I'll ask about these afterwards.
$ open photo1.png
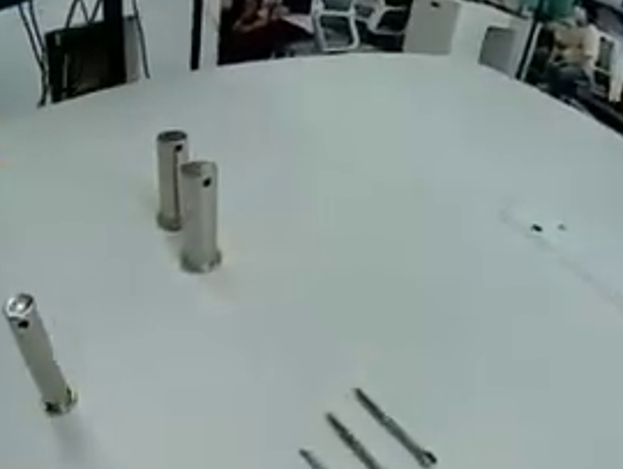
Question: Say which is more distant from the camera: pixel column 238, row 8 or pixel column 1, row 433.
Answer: Looking at pixel column 238, row 8 and pixel column 1, row 433, the one further back is pixel column 238, row 8.

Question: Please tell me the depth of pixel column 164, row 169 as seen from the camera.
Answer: The z-distance from the camera to pixel column 164, row 169 is 30.1 cm.

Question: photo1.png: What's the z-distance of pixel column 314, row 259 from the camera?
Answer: Relative to the camera, pixel column 314, row 259 sits at a depth of 31.5 cm.

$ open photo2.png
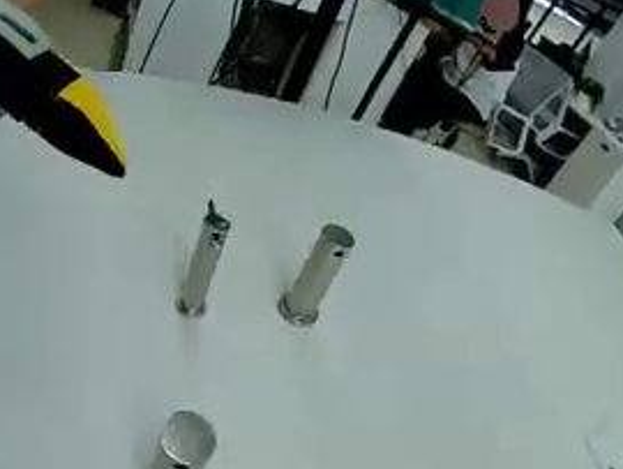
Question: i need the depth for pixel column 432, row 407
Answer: From the viewpoint of this photo, pixel column 432, row 407 is 29.3 cm away.

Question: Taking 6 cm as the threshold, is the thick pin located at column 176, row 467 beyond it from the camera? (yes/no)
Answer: yes

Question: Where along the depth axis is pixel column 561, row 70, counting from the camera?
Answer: From where the picture was taken, pixel column 561, row 70 is about 229.7 cm away.

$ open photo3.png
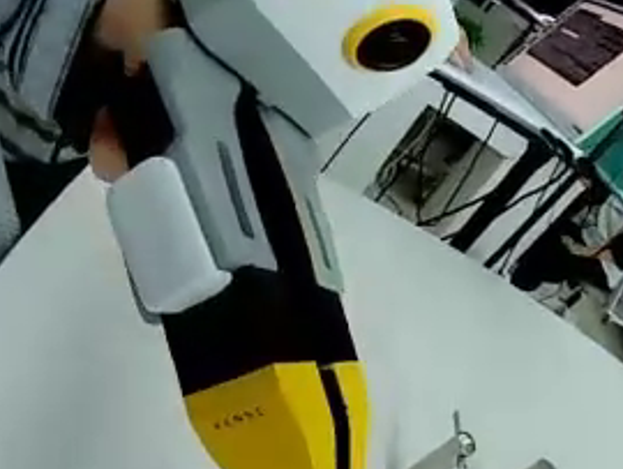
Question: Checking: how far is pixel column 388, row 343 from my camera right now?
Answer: The distance between the lens and pixel column 388, row 343 is 35.6 cm.

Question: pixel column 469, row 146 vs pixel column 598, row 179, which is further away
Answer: In this photo, of pixel column 469, row 146 and pixel column 598, row 179, the more distant one is pixel column 469, row 146.

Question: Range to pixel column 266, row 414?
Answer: The distance between the lens and pixel column 266, row 414 is 9.4 cm.

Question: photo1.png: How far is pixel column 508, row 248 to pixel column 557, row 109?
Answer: Between pixel column 508, row 248 and pixel column 557, row 109, the distance is 61.3 cm.

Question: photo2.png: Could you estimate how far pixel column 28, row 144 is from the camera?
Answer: The photo places pixel column 28, row 144 at a depth of 34.3 cm.

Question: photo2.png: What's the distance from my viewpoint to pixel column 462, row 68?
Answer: The distance between the lens and pixel column 462, row 68 is 218.5 cm.

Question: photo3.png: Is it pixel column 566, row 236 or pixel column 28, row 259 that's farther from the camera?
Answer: Of pixel column 566, row 236 and pixel column 28, row 259, the more distant from the viewpoint is pixel column 566, row 236.

